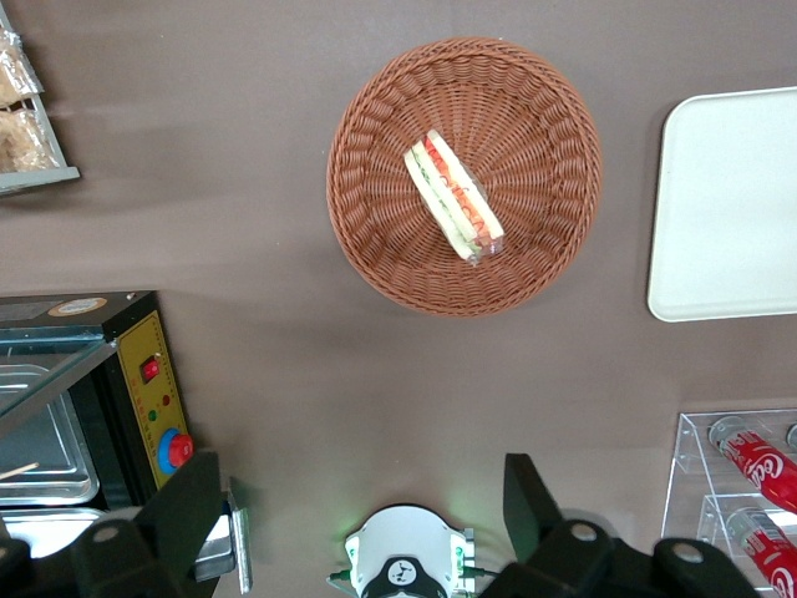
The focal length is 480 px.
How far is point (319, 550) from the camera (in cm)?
78.1
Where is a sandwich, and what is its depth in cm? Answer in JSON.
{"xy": [455, 197], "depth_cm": 48.4}
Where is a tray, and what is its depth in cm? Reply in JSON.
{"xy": [735, 199], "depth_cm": 56.3}
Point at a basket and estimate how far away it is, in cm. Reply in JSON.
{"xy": [374, 237], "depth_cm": 57.3}
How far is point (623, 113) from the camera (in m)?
0.536
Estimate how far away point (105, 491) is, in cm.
58.3
